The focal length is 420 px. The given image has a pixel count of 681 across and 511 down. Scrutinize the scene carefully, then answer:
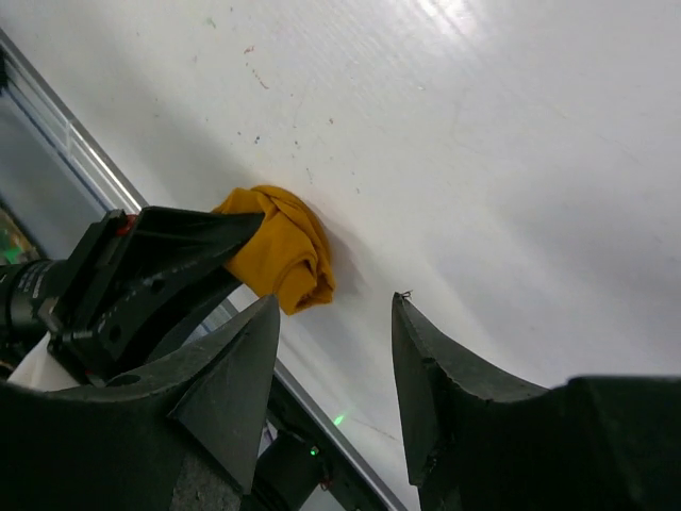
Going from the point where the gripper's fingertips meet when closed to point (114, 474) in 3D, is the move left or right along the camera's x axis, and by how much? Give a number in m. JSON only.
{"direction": "left", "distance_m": 0.025}

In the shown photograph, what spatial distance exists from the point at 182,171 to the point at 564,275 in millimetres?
283

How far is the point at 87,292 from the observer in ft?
0.70

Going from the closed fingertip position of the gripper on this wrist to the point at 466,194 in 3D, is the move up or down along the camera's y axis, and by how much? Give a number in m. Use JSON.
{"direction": "up", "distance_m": 0.046}

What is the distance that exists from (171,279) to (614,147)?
0.22 m

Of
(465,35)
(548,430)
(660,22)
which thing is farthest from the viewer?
(465,35)

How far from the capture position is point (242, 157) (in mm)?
280

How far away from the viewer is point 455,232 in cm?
21.0

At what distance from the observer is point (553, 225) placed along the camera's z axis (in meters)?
0.18

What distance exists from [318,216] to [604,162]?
0.16m

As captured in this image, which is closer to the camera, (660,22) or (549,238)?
(660,22)

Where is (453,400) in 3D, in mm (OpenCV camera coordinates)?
(16, 22, 64)

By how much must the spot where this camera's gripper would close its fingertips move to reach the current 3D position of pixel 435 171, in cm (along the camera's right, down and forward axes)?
(4.7, -5.7, 5.0)

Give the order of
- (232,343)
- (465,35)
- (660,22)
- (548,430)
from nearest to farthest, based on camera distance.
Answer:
(548,430), (232,343), (660,22), (465,35)

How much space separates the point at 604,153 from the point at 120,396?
0.553 feet

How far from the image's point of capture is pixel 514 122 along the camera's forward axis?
16.7cm

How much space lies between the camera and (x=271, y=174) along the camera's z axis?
27.1 cm

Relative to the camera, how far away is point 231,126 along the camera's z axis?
0.27 metres

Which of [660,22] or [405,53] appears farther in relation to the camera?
[405,53]

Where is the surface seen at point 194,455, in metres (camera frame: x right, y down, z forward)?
(-0.027, 0.035, 0.072)

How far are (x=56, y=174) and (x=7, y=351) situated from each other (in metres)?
0.35

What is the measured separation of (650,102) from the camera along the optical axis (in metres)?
0.14

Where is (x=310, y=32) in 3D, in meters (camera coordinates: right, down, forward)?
(-0.019, -0.107, 0.202)

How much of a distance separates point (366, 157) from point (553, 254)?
102 mm

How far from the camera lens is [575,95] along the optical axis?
0.491 feet

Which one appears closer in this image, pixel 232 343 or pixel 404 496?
pixel 232 343

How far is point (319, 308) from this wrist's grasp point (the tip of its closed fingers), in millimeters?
168
